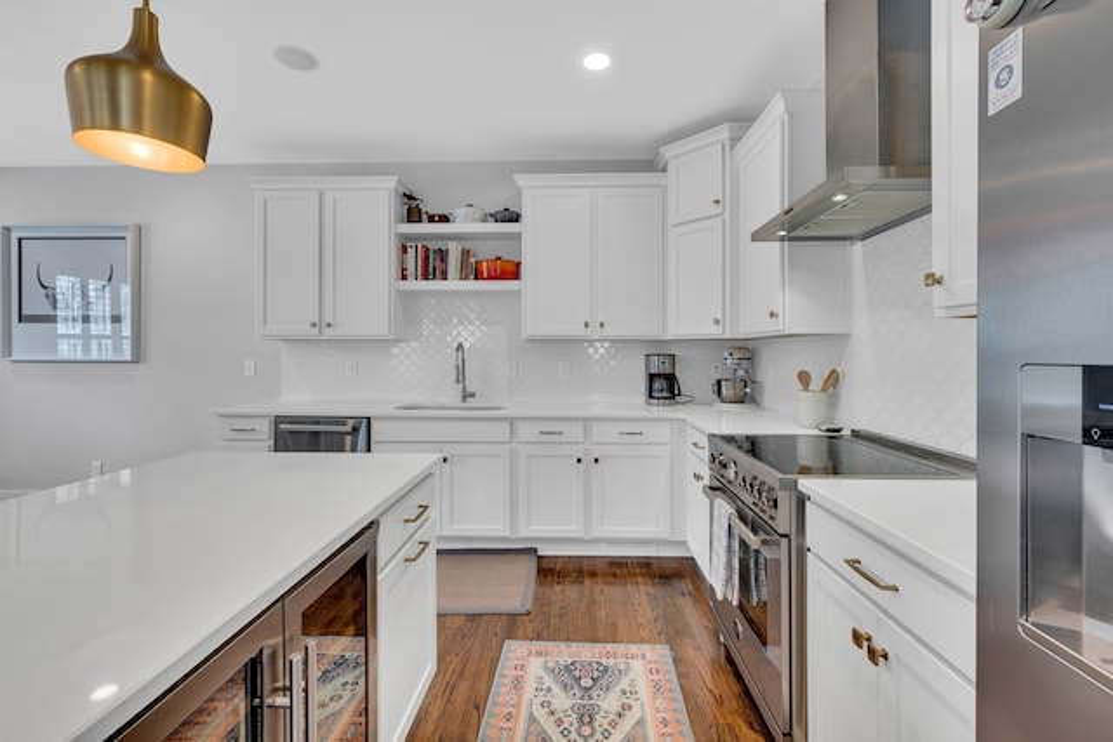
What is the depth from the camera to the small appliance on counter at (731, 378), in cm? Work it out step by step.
Edge pixels: (733, 346), (733, 403)
Real span across the line of sight ≈ 37.8 cm
Apparent span = 403 - 346 = 57 px
Focal length ≈ 560 px
Depth = focal length * real span / apparent span = 560 * 37.8 / 57 = 371.4 cm
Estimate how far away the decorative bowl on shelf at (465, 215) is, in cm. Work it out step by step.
Edge pixels: (449, 213), (486, 212)
Real span across the line of sight ≈ 25.3 cm
Apparent span = sqrt((486 - 449)^2 + (213 - 212)^2) = 37 px
Depth = focal length * real span / apparent span = 560 * 25.3 / 37 = 382.9 cm
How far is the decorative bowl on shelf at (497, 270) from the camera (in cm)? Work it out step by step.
Edge pixels: (474, 267), (520, 267)
Real span across the line of sight ≈ 31.5 cm
Apparent span = 520 - 474 = 46 px
Depth = focal length * real span / apparent span = 560 * 31.5 / 46 = 383.5 cm
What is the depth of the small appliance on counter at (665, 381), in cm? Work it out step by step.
Edge pixels: (663, 353), (663, 403)
Real span across the line of sight ≈ 33.5 cm
Apparent span = 403 - 353 = 50 px
Depth = focal length * real span / apparent span = 560 * 33.5 / 50 = 375.2 cm
